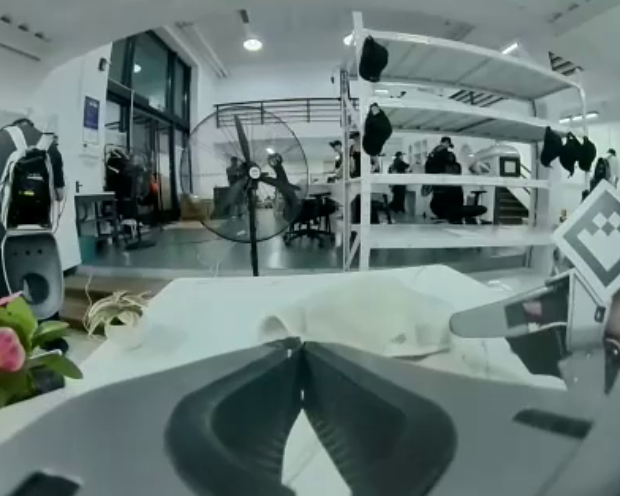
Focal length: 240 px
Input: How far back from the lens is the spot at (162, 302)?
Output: About 40.8cm.
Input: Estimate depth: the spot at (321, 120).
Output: I'd say 656.7cm.
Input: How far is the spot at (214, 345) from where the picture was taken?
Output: The spot at (214, 345) sits about 30.0cm away.
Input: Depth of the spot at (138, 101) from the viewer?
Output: The camera is 336.9cm from the spot at (138, 101).
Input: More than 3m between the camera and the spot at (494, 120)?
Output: No
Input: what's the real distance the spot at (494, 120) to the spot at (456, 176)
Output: About 53.8cm.
